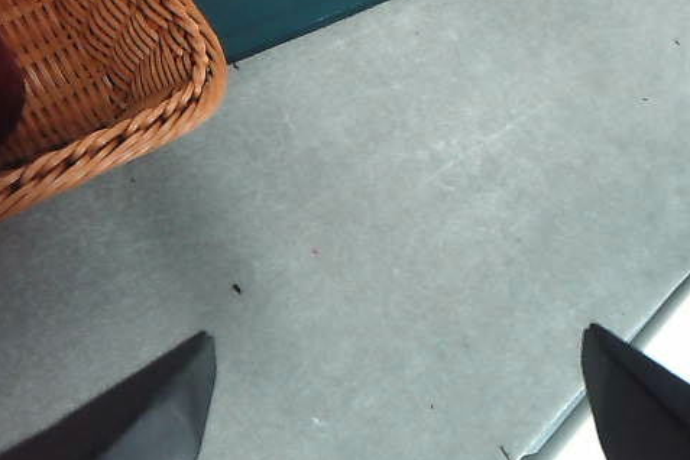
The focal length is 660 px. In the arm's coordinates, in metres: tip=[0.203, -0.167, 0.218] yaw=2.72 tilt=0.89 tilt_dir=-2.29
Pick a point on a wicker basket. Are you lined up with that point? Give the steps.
Wicker basket: pixel (119, 54)
Going straight down, the gripper lands at: (250, 453)
Error right in the picture ≈ -0.084 m
Error up in the picture ≈ 0.167 m
Picture right, in the arm's axes = (cos(yaw), sin(yaw)) = (cos(2.72), sin(2.72)) = (-0.912, 0.409)
Picture up, in the arm's axes = (-sin(yaw), cos(yaw)) = (-0.409, -0.912)
Move = error right × picture right + error up × picture up = -0.084 × (-0.912, 0.409) + 0.167 × (-0.409, -0.912) = (0.008, -0.187) m
Target = tip + move = (0.203, -0.167) + (0.008, -0.187) = (0.211, -0.354) m
Length of the move = √(0.008² + (-0.187)²) = 0.187 m
Lined up (within 0.02 m)? 0.187 ≥ 0.02, so no
